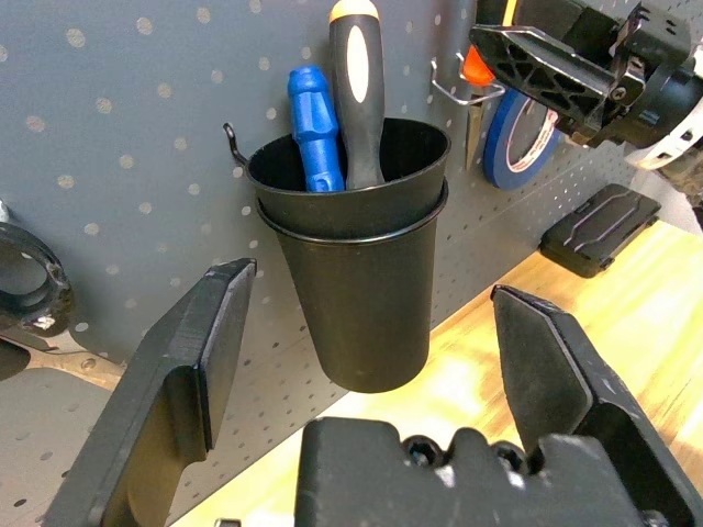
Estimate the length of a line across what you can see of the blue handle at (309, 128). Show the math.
Actual size: about 2.1 cm
Edges: (291, 131), (337, 126)
Apparent size = sqrt((337 - 291)^2 + (131 - 126)^2) = 46 px
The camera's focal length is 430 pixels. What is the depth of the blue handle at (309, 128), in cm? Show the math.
Depth = focal length * actual size / apparent size = 430 * 2.1 / 46 = 19.6 cm
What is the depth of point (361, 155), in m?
0.199
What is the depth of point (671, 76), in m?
0.220
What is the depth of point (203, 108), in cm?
19.9
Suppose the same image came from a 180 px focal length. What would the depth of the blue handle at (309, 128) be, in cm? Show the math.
Depth = focal length * actual size / apparent size = 180 * 2.1 / 46 = 8.2 cm
